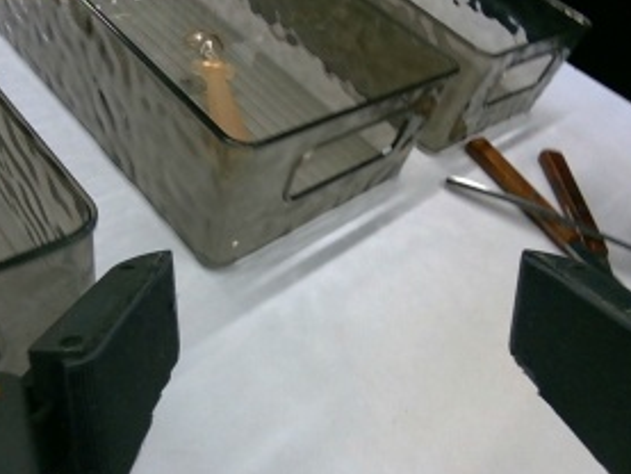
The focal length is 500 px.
- Tell me if the surface at (586,219) is beyond 77 centimetres from the camera.
- no
- Between the surface at (408,242) and the surface at (212,58), how much farther out is the latter?
- 5.9 centimetres
- What is the depth value of the surface at (183,454)?
- 17.4 centimetres
- Need to know if the surface at (226,251) is further from the camera than the surface at (269,450).
- yes
